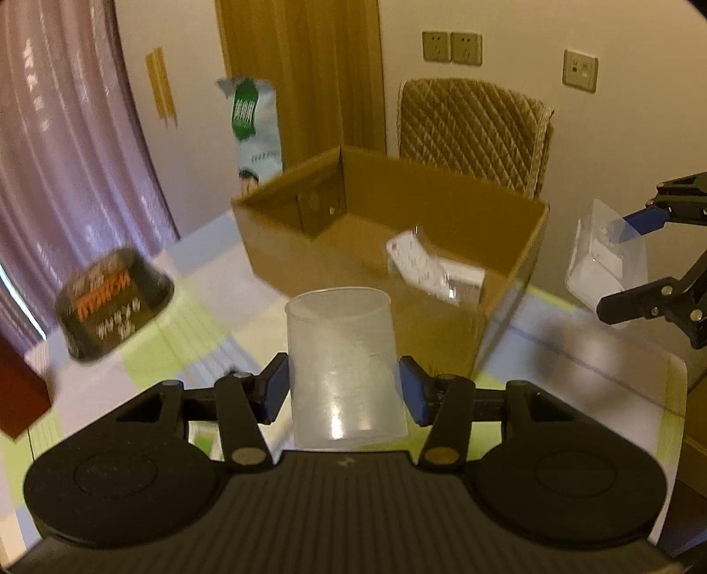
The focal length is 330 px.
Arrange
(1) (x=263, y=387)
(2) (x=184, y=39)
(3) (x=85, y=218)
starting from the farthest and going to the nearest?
(3) (x=85, y=218)
(2) (x=184, y=39)
(1) (x=263, y=387)

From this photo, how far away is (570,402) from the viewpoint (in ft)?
0.887

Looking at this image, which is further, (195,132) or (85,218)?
(85,218)

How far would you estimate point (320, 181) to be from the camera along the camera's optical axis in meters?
0.490

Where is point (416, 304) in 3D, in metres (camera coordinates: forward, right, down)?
(0.257, 0.056, 0.018)

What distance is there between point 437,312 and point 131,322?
408 millimetres

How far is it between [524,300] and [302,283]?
0.284 metres

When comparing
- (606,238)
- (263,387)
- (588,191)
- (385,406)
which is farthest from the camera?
(588,191)

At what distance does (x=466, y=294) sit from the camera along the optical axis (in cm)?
38.5

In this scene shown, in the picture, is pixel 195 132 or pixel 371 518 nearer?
pixel 371 518

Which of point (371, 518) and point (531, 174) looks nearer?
point (371, 518)

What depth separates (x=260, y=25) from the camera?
0.502 m

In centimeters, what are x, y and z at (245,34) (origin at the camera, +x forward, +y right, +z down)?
(49.3, -19.7, -48.8)

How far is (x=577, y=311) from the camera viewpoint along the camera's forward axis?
359mm

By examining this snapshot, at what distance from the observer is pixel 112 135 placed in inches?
37.51

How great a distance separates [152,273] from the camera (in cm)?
43.7

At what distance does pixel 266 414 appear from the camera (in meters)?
0.107

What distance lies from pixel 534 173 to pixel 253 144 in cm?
60.8

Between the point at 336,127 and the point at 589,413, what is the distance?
0.819m

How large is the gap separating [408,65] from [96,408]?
3.366ft

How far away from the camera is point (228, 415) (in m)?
0.079

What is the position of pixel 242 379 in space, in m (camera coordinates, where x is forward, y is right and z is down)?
(0.110, -0.037, 0.035)

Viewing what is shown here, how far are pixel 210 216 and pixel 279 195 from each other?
652 millimetres
